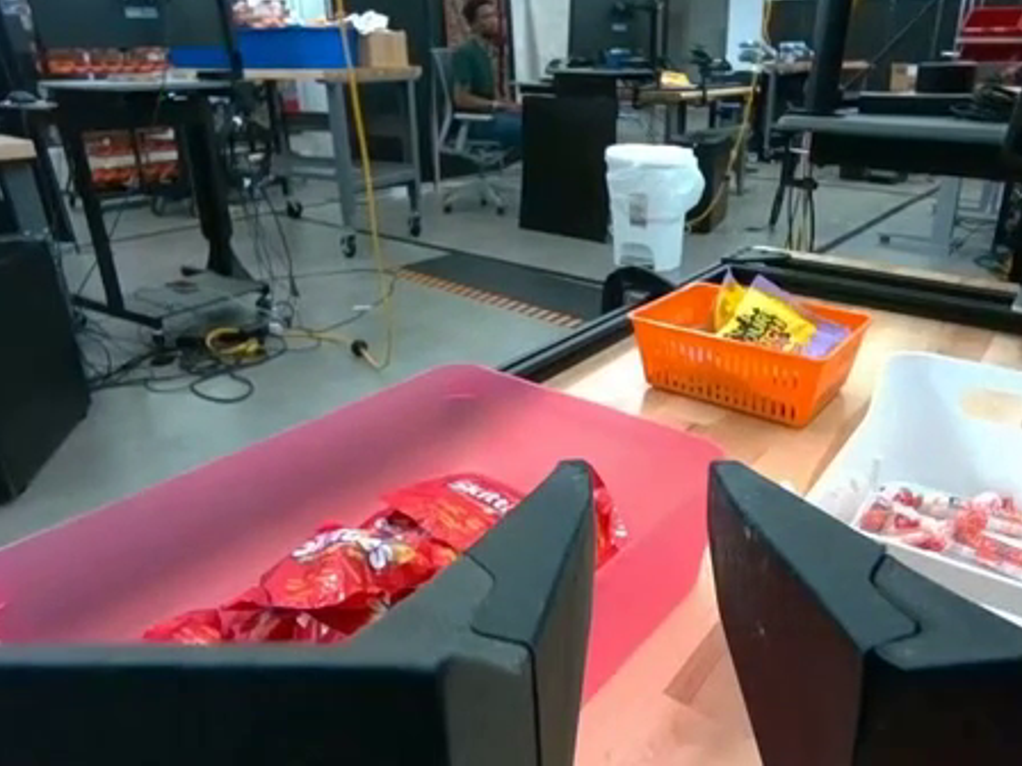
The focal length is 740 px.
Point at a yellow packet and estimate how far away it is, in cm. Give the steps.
Position in the image: (769, 324)
Edge pixels: (736, 311), (805, 345)
Span in pixels = √((805 − 736)² + (345 − 311)²) = 77 px
Real span ≈ 5.4 cm
Depth = focal length × real span / span in pixels = 740 × 5.4 / 77 = 51.9 cm
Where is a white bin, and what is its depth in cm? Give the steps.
Position in the image: (653, 172)
Edge pixels: (610, 207), (692, 207)
Span in pixels = 692 − 610 = 82 px
Real span ≈ 43.1 cm
Depth = focal length × real span / span in pixels = 740 × 43.1 / 82 = 389.0 cm
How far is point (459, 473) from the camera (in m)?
0.44
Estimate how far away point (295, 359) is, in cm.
284.3
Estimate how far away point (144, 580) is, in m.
0.31
